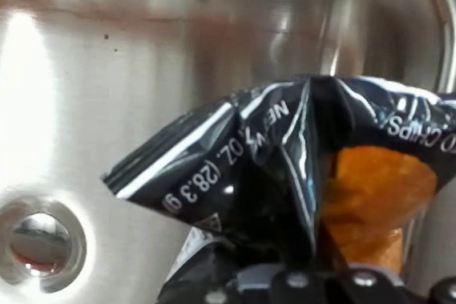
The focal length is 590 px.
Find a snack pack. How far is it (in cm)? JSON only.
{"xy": [308, 150], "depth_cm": 14.1}
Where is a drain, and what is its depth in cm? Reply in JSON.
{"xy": [38, 240], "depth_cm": 37.3}
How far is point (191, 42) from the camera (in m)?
0.34
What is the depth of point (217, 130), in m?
0.14
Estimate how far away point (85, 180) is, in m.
0.36
